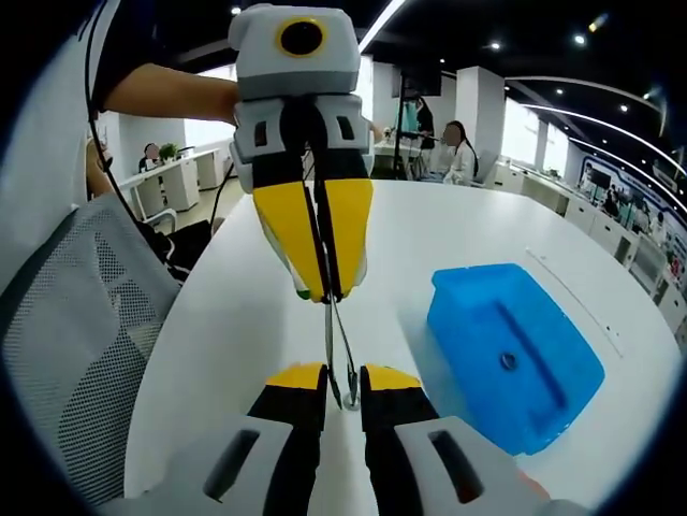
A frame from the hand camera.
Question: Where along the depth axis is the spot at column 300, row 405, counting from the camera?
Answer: 7.0 cm

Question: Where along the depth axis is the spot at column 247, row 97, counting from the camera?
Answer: 10.6 cm

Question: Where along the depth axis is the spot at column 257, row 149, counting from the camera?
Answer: 9.3 cm

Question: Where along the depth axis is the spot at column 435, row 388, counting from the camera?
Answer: 14.6 cm

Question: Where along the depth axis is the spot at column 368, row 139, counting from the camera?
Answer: 10.6 cm

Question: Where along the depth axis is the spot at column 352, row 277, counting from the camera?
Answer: 8.1 cm

